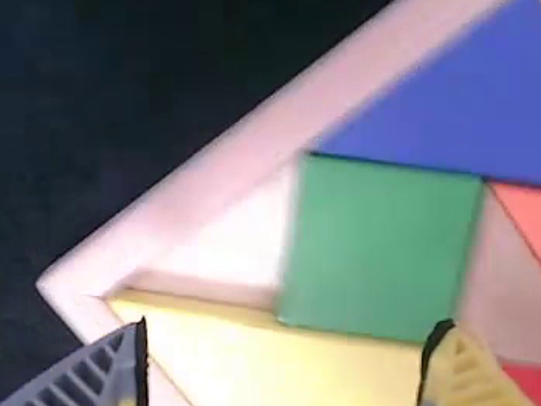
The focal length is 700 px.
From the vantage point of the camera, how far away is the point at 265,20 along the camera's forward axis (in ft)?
0.44

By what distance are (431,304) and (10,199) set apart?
90 mm

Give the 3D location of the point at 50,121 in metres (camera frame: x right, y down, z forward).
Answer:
(-0.044, -0.016, 0.138)

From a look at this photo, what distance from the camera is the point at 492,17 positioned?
5.27 inches

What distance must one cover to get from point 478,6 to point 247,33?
0.04 m

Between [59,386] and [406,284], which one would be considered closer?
[59,386]

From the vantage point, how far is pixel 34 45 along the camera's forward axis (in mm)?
134

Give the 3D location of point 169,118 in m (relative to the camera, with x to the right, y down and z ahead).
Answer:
(-0.020, -0.017, 0.139)

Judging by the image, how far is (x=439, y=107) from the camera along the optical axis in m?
0.14

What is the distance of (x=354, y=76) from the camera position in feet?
0.44

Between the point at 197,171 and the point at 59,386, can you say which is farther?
the point at 197,171

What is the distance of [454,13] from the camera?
133 millimetres

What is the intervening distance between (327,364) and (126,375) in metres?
0.06

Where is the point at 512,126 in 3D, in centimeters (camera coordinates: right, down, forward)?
(4.5, -1.4, 14.0)

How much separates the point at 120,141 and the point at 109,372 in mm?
52

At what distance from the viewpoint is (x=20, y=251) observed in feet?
0.48

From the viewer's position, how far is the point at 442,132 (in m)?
0.14

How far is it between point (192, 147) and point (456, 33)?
0.05 m

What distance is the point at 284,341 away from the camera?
14.9cm

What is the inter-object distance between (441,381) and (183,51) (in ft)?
0.25
